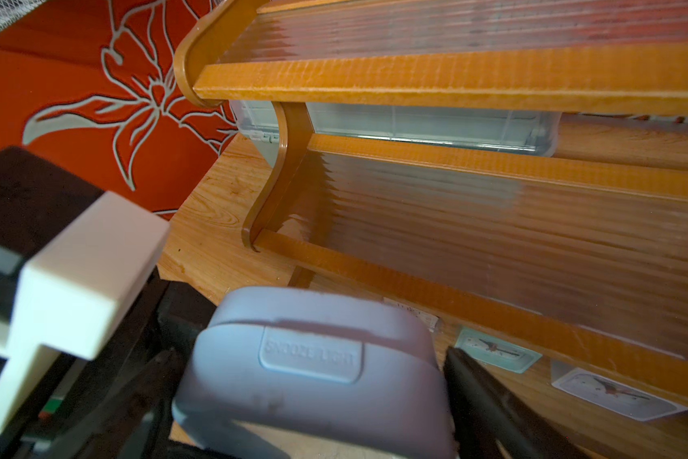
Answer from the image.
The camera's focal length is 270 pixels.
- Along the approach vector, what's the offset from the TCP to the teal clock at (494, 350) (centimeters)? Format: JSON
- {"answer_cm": 11.4}
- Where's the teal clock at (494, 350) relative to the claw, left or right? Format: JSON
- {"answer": "right"}
